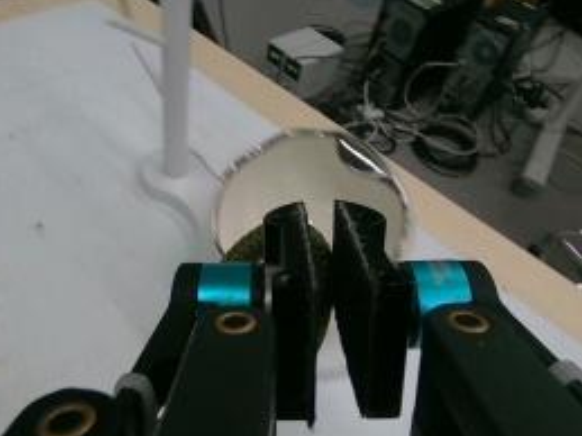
pixel of the bowl: (288, 153)
